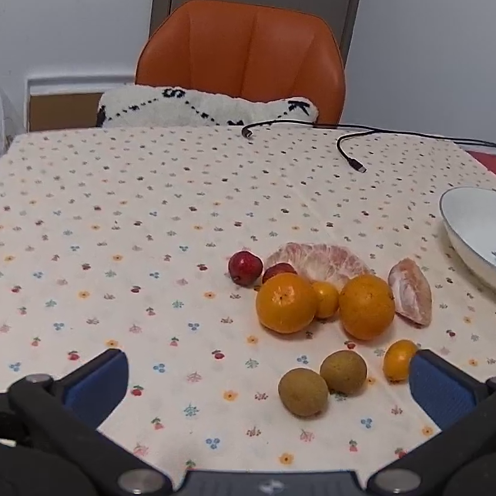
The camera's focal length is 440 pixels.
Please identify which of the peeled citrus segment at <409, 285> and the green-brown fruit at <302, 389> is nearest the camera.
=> The green-brown fruit
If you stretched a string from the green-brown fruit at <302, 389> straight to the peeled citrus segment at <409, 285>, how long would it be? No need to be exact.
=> 13 centimetres
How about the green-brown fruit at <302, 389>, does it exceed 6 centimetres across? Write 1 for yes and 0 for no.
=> 0
